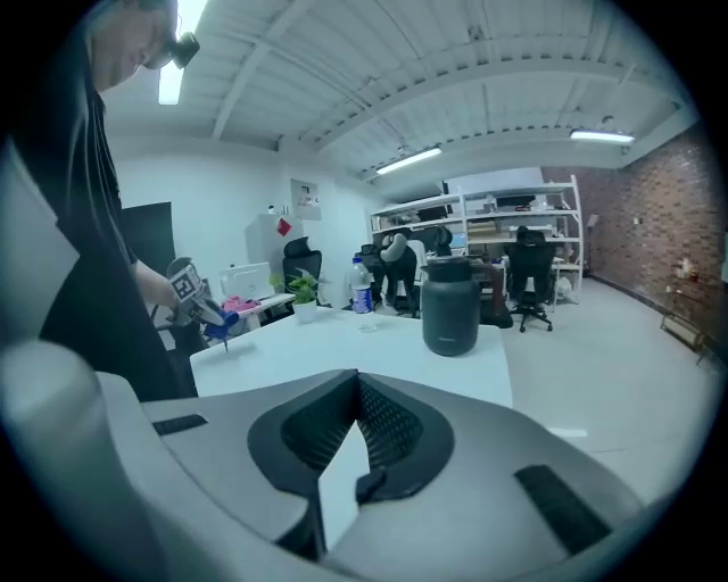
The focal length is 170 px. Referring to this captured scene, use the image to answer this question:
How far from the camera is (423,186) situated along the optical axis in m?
3.859

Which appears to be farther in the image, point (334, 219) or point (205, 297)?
point (334, 219)

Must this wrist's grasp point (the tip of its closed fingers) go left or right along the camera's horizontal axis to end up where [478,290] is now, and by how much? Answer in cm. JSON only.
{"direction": "right", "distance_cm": 26.3}

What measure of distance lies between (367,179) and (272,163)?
7.449 feet

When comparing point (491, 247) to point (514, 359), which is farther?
point (491, 247)

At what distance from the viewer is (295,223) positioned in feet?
6.031

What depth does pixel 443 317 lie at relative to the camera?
348mm

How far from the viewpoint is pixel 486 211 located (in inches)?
100.09

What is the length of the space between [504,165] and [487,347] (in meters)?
4.078

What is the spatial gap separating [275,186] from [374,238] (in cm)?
242.8

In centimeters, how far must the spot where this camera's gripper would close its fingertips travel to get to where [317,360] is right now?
35.9

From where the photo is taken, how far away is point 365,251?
2.864 metres

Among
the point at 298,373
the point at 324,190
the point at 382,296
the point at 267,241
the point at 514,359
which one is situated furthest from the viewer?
the point at 324,190

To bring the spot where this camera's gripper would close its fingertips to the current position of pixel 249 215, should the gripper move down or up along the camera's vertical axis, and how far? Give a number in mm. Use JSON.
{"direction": "up", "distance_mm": 971}

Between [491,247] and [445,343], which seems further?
[491,247]

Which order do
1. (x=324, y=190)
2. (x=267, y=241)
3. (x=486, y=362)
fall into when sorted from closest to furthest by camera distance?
1. (x=486, y=362)
2. (x=267, y=241)
3. (x=324, y=190)

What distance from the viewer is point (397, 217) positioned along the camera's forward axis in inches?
160.83

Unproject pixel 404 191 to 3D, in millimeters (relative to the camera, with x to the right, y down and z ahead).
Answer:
(1113, -2500, 4136)

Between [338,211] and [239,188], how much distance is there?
1629mm

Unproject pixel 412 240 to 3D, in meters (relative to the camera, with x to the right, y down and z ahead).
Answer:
(0.474, -0.430, 1.559)

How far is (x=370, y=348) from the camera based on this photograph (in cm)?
45.1

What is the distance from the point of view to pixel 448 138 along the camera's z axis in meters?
2.317

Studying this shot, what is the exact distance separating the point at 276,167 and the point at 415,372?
117.74 inches

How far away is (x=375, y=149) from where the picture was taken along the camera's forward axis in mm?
2754

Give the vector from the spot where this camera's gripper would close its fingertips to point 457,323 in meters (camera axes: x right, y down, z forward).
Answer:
(0.211, 0.028, 0.227)

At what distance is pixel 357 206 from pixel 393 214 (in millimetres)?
966

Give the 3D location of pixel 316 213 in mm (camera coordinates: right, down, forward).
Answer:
(-709, -1133, 2504)
